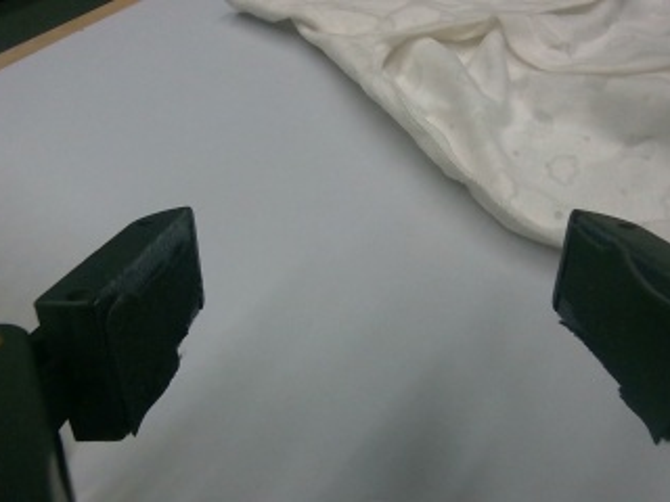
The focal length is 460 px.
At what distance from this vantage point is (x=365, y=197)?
20.1cm

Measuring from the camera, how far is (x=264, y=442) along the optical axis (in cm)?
13.9

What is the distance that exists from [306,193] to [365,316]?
7.3 cm

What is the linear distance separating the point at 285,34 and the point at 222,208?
0.173 metres

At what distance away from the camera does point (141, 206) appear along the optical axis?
221 mm

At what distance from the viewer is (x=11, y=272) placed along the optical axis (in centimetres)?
20.4

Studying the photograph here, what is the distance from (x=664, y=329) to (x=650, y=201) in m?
0.126

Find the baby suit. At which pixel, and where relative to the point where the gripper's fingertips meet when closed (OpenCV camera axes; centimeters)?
(574,116), offset (10.3, -5.8, 9.8)

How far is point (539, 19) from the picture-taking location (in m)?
0.265

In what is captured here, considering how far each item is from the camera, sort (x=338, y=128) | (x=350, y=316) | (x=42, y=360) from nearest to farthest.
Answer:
1. (x=42, y=360)
2. (x=350, y=316)
3. (x=338, y=128)

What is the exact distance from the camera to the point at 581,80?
0.705 ft

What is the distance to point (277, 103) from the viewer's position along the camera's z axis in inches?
10.32

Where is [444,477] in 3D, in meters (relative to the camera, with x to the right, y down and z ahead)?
(0.030, 0.063, 0.124)

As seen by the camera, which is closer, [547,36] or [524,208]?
[524,208]

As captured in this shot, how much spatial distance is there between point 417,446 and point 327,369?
3.8cm

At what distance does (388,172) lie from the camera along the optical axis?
0.210 meters

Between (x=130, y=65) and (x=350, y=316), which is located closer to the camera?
(x=350, y=316)

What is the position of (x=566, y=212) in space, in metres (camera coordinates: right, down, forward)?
(0.089, -0.015, 0.172)
